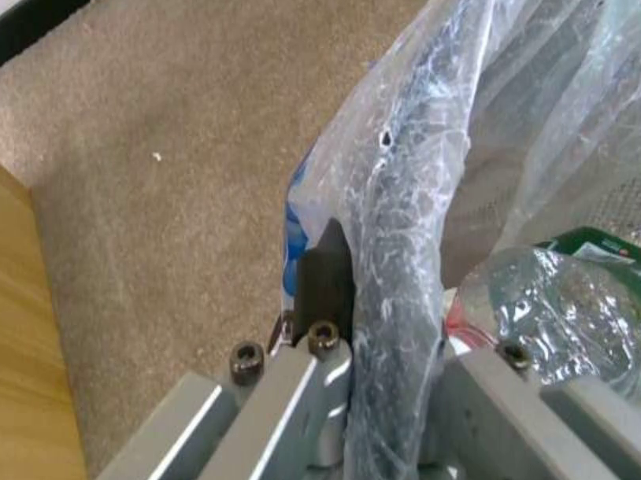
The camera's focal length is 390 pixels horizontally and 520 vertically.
Tell me if the trash bin at (404, 219) is farther away than the point at (563, 49). No
If you measured straight from the point at (372, 458) to the trash bin at (404, 219) with a ruler, what would you get, in metres? 0.045
Using depth, how far is the point at (563, 49) from the point at (599, 337), in metres? 0.083
